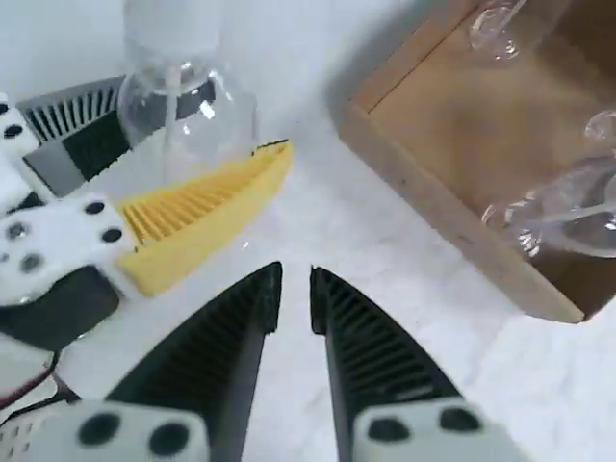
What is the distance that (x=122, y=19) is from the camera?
0.300 metres

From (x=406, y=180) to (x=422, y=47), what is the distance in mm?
86

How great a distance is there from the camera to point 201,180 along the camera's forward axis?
143 mm

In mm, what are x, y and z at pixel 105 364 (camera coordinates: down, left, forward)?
(83, 118, 261)

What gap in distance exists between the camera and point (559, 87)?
0.279m

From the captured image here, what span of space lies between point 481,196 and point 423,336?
0.303 feet

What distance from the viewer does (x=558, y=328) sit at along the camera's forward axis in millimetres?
256

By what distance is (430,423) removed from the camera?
76 millimetres

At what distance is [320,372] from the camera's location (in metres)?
0.257

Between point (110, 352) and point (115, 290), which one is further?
point (110, 352)

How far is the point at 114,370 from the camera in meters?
0.260

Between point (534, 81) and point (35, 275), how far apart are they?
11.57 inches

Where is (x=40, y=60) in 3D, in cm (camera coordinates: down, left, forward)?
(-11.2, 17.8, 29.7)

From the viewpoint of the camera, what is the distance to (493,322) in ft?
0.845

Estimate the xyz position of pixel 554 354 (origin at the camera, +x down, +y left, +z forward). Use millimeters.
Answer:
(75, -145, 253)

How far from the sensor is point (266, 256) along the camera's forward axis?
270 millimetres

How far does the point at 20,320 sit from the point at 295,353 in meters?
0.168

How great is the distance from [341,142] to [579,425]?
215 millimetres

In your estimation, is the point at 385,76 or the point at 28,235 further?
the point at 385,76

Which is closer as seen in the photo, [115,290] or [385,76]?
[115,290]

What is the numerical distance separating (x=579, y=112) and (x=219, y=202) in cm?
25.3
